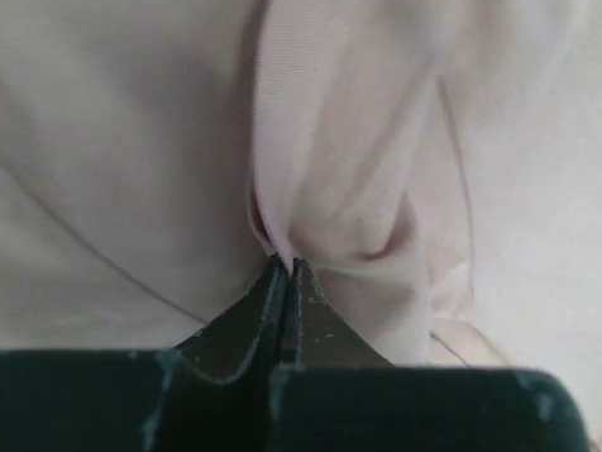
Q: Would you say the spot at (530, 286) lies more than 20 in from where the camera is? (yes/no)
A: No
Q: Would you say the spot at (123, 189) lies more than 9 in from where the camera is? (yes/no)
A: No
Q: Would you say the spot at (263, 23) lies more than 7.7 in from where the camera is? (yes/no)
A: No
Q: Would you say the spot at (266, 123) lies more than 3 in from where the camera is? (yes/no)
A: Yes
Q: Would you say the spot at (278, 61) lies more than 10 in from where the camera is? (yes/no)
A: No
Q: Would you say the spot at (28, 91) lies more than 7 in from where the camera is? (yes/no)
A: No
